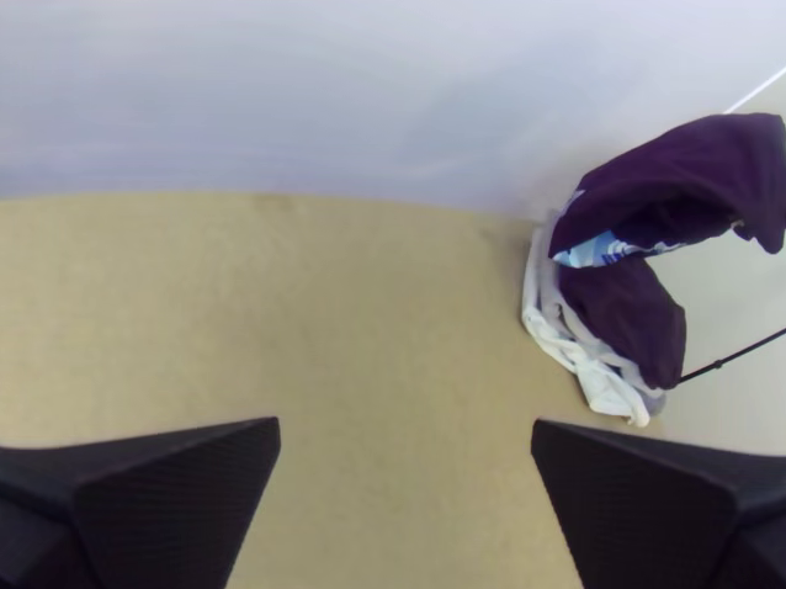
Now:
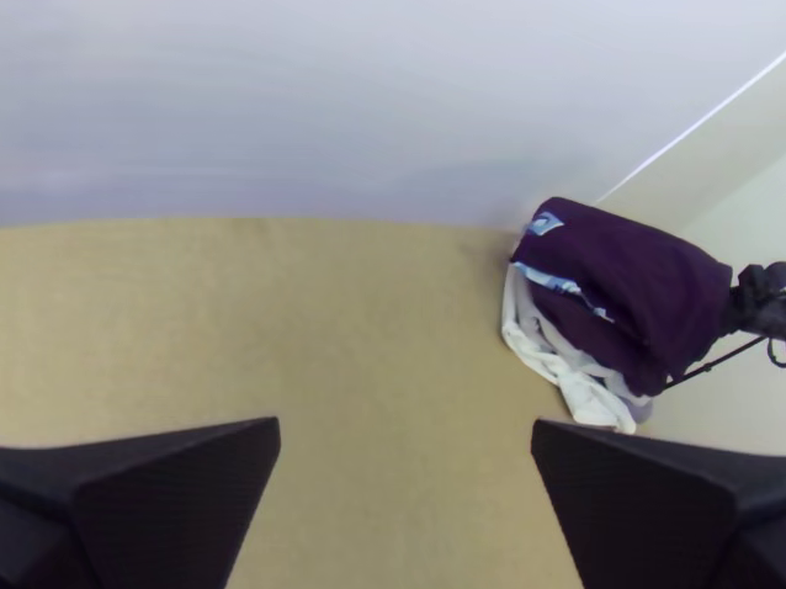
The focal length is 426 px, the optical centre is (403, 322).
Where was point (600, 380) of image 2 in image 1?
[617, 369]
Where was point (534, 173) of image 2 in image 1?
[553, 159]
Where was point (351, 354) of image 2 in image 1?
[372, 338]
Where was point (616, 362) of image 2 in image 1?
[633, 352]
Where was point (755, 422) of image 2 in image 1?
[763, 418]
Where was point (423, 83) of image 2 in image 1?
[446, 64]
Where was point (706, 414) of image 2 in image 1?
[714, 413]
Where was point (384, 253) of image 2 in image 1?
[405, 235]
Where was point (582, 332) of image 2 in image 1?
[602, 318]
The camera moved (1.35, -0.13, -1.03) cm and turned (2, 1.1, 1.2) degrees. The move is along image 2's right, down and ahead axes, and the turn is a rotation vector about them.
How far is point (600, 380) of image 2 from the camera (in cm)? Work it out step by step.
Same point in image 1: (617, 369)
Lens distortion: too large to triangulate
Depth by eye ≈ 55.8 cm
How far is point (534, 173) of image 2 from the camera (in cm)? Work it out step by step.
Same point in image 1: (553, 159)
Lens distortion: too large to triangulate
Depth by eye ≈ 77.4 cm
